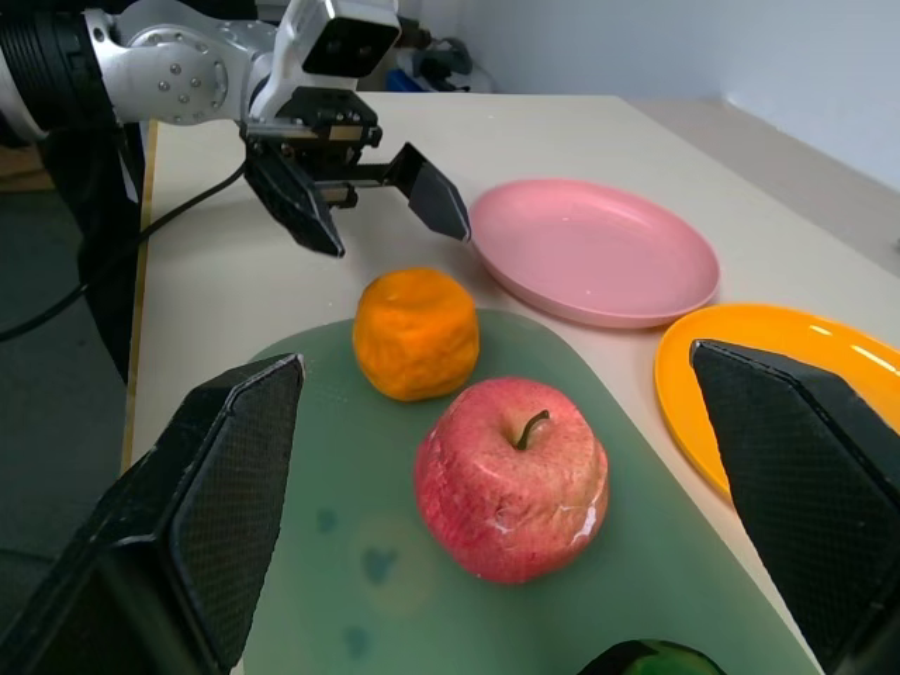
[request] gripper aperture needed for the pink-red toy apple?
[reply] 75 mm
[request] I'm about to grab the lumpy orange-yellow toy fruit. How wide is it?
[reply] 65 mm
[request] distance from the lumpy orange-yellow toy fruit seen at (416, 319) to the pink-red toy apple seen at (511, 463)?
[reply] 95 mm
